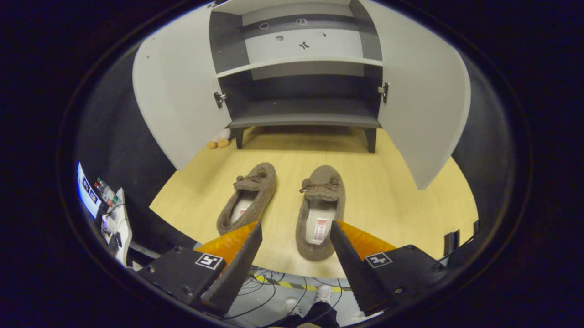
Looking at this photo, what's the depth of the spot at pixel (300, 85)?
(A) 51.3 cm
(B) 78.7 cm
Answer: A
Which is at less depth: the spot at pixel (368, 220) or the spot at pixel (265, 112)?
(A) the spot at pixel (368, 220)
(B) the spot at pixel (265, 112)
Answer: A
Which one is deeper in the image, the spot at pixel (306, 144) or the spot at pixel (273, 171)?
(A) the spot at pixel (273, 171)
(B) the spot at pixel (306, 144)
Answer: B
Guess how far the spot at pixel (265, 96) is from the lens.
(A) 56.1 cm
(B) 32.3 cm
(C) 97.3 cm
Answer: A
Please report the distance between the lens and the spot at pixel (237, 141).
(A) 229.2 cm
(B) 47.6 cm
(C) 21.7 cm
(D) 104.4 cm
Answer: B
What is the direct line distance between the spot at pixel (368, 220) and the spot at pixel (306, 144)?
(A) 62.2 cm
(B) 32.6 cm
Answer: B
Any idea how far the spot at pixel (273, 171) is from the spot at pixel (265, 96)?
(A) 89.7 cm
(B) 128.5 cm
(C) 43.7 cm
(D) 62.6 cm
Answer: C
